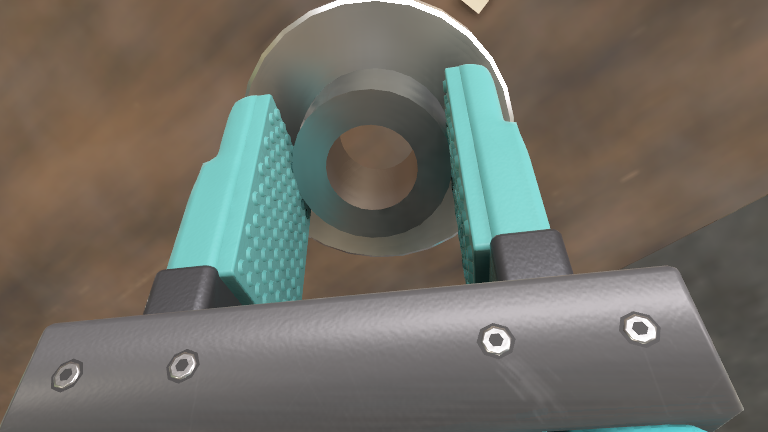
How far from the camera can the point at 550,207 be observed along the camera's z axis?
0.831ft

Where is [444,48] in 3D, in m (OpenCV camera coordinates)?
(0.016, -0.044, 0.127)

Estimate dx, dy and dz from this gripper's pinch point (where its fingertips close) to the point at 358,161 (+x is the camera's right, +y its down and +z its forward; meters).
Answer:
(-0.009, -0.007, 0.116)

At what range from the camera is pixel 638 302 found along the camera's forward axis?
0.06 m

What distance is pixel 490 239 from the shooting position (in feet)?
0.26

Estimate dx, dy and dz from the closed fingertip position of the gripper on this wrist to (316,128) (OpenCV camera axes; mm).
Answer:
(-13, -1, -9)

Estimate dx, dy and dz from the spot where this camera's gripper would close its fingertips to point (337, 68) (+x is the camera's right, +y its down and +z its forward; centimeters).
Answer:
(-0.9, -1.9, 0.1)

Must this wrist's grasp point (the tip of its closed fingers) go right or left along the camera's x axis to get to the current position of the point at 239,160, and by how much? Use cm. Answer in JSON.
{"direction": "left", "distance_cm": 2.7}

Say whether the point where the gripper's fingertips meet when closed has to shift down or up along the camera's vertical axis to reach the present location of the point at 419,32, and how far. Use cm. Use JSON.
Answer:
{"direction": "up", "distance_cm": 2.7}

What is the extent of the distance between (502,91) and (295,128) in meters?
0.06

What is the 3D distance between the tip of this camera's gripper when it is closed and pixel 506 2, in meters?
0.12

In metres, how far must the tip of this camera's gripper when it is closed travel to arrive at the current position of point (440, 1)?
0.11

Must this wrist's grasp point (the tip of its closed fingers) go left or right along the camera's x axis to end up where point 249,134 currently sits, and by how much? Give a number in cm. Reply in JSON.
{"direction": "left", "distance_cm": 2.7}

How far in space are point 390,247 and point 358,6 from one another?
7.3cm

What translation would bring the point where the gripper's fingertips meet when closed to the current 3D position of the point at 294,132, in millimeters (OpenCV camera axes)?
(-22, -3, 10)

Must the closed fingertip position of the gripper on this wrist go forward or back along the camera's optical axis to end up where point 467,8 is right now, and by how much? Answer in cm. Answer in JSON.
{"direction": "forward", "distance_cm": 7.9}

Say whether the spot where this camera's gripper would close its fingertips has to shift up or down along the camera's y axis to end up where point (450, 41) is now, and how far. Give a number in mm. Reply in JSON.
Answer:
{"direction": "up", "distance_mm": 25}

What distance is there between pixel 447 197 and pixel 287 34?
2.57 inches

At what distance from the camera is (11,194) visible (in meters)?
0.27

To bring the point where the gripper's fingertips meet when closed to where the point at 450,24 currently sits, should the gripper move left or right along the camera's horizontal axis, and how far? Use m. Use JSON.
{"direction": "right", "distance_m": 0.021}
